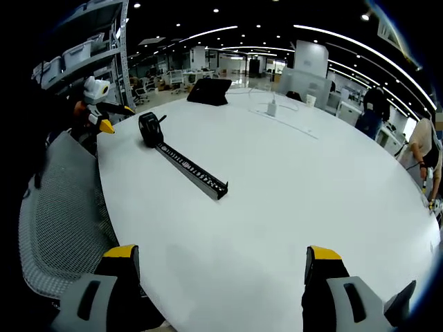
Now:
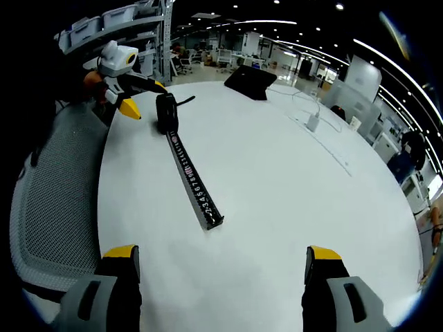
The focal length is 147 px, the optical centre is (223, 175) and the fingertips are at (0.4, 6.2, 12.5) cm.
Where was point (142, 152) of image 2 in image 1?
[137, 164]
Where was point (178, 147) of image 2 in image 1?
[170, 152]
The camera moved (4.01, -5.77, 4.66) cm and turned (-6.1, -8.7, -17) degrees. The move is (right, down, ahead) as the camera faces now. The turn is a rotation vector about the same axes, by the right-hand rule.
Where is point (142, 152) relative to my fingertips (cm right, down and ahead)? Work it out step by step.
Match in image 1: (137, 164)
Lens distortion: large, but it mostly cancels out here
With the camera's turn undone = (137, 164) rotated by (6.1, 8.7, 17) degrees = (172, 129)
Parallax in x = 172 - 142 = 30 px
Pixels from centre = 172 - 223 = -51 px
Depth = (focal length · move right - pixels from centre · move ahead) / parallax = (147 · 4.01 - (-51) · 4.66) / 30 = (589.47 - (-237.66)) / 30 = 827.13 / 30 = 27.6 cm
Right of the camera ≈ -17.3 cm
Down from the camera ≈ -4.9 cm
Offset = (right, down, depth) - fingertips = (-17.3, -4.9, 27.6) - (0.4, 6.2, 12.5) = (-17.7, -11.1, 15.1) cm
If I closed now, would that point be between the fingertips? no
